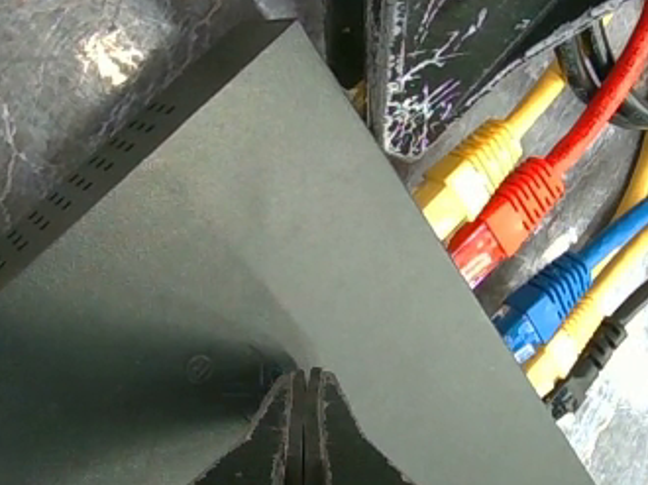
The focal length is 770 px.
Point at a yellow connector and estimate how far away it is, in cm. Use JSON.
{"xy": [462, 183], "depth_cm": 16.7}
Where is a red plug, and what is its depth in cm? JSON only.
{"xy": [531, 189], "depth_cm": 17.8}
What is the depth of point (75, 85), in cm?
15.0
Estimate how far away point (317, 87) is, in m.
0.136
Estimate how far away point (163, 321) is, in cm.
13.4
